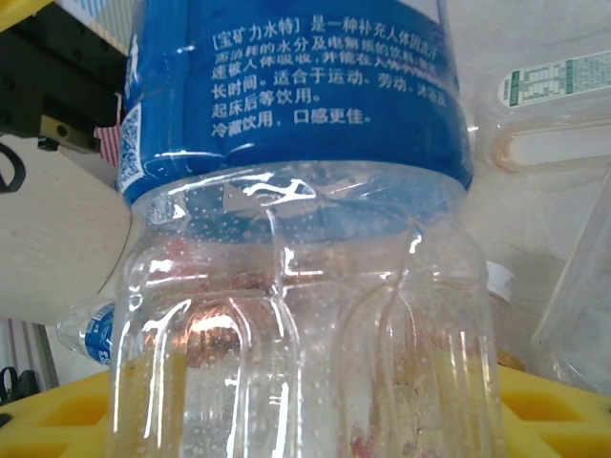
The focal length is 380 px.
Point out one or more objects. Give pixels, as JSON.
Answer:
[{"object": "blue-label bottle", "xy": [297, 114]}]

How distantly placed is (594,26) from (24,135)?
382 millimetres

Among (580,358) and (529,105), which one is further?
(529,105)

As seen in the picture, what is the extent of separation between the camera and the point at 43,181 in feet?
1.302

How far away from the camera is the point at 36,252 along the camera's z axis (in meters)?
0.395

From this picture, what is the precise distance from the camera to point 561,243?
0.748ft

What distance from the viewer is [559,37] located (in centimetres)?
29.5

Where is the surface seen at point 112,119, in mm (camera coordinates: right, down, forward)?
(-109, -64, 215)

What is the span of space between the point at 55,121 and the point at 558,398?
0.227 meters

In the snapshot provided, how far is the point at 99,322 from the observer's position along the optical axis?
13.76 inches

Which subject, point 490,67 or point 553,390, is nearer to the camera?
point 553,390

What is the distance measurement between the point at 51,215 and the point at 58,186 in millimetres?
33

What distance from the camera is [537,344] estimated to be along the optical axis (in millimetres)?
211

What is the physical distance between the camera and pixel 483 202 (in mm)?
267

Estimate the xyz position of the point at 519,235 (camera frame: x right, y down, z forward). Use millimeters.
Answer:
(143, 3, 244)

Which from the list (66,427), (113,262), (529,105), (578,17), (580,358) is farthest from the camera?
(113,262)

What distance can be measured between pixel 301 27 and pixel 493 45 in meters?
0.335

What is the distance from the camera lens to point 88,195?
1.460ft
